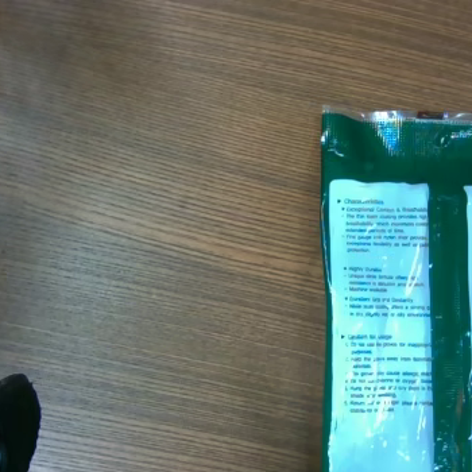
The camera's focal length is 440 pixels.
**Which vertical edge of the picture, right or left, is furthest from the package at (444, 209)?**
left

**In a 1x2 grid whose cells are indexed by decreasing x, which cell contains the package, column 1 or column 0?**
column 0

